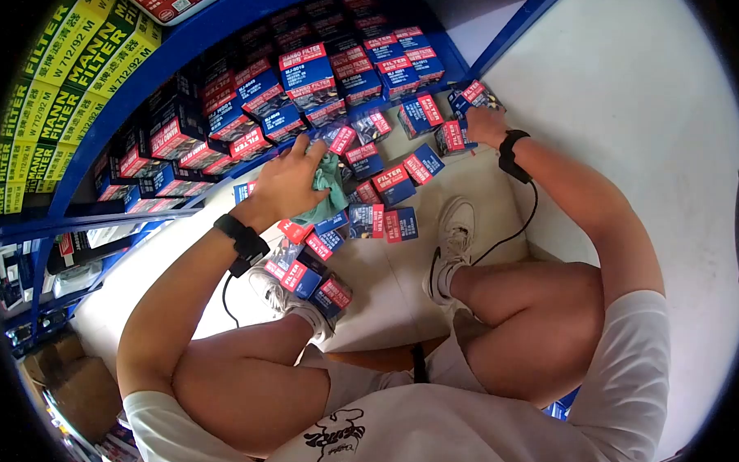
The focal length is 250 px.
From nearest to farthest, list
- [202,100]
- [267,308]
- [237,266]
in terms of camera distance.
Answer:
1. [237,266]
2. [202,100]
3. [267,308]

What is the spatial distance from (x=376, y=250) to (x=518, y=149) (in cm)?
44.1

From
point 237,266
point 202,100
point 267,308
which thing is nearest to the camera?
point 237,266

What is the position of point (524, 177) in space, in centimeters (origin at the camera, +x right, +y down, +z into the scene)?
(26.5, -9.0, 36.3)

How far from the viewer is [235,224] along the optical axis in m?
0.277

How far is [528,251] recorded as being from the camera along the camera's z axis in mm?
660

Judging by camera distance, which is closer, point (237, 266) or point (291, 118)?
point (237, 266)

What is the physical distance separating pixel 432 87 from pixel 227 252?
558 millimetres

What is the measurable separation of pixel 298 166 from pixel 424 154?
0.312m

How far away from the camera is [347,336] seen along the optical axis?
2.281 feet

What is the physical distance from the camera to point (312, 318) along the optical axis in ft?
1.875

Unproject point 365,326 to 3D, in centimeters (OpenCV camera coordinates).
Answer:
(-1.2, 27.6, 68.8)

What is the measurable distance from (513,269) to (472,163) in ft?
1.573

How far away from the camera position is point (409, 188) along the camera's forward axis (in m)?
0.564

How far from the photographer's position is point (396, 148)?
0.640m

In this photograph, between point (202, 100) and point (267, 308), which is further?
point (267, 308)

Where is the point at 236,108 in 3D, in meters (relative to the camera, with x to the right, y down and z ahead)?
(-0.241, -0.219, 0.367)

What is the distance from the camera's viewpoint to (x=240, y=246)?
287 mm

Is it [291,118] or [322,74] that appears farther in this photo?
[291,118]

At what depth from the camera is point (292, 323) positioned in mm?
491

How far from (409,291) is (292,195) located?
0.465 metres

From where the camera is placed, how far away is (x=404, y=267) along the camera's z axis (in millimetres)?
677

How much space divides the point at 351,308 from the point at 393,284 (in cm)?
13.7
